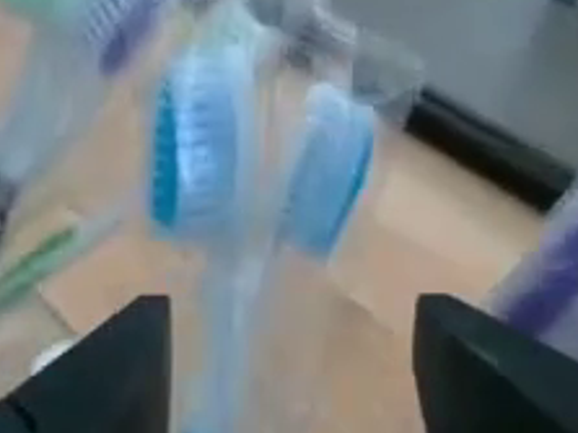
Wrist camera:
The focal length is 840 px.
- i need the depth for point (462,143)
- 417 mm.
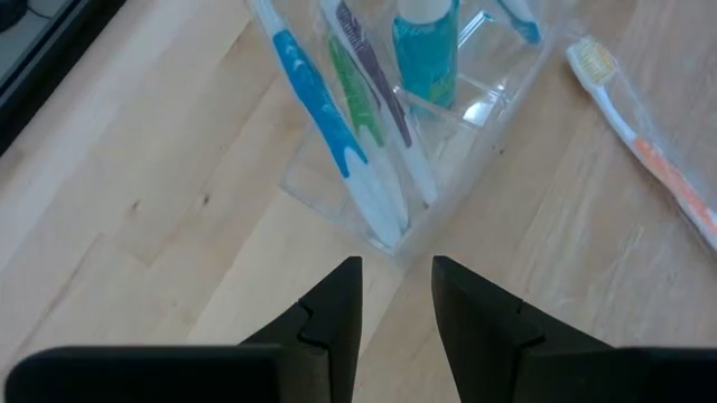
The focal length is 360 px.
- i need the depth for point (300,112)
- 230 mm.
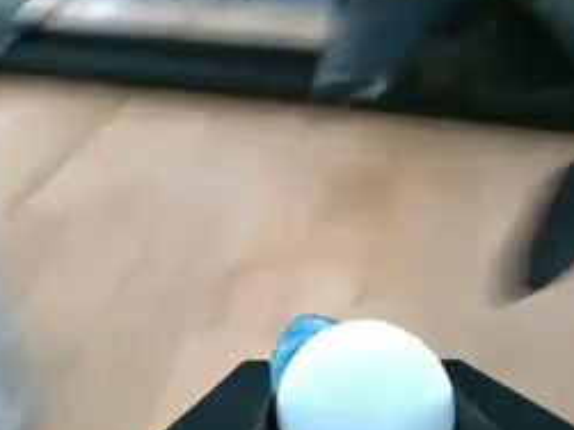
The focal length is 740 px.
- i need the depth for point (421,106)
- 519 mm.
